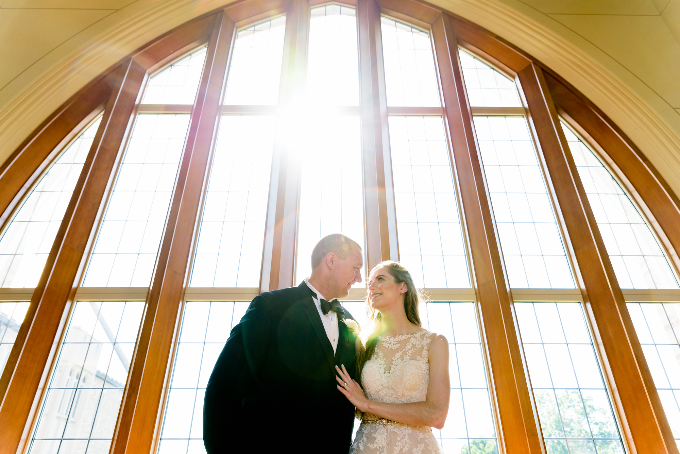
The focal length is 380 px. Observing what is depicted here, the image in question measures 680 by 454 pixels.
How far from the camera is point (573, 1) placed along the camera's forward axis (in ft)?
17.6

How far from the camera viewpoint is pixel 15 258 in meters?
4.43

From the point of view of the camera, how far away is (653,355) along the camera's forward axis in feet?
12.9

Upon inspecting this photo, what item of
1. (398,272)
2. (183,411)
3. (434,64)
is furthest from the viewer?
(434,64)

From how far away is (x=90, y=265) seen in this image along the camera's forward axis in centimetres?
434

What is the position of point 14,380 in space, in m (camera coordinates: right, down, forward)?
(-3.01, 1.42, 3.53)

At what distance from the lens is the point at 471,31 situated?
5742 millimetres

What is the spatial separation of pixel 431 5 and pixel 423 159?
270cm

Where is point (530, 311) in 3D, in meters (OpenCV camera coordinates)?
(2.06, 0.92, 4.12)

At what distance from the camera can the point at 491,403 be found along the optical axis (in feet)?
11.9

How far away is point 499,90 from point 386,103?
179cm

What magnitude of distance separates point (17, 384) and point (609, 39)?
7.87 meters

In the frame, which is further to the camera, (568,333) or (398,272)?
(568,333)

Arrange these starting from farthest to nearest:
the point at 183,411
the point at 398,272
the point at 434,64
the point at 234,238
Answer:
1. the point at 434,64
2. the point at 234,238
3. the point at 183,411
4. the point at 398,272

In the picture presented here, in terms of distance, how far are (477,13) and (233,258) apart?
16.3ft

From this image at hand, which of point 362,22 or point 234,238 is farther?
point 362,22

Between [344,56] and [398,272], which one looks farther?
[344,56]

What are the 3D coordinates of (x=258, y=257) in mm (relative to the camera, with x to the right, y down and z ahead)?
(-947, 351, 4418)

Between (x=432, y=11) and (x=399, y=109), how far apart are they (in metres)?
1.84

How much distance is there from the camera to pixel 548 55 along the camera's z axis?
211 inches

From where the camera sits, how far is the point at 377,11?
6074 mm

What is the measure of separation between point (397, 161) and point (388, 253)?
1.53 meters

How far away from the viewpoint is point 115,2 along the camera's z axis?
548 cm
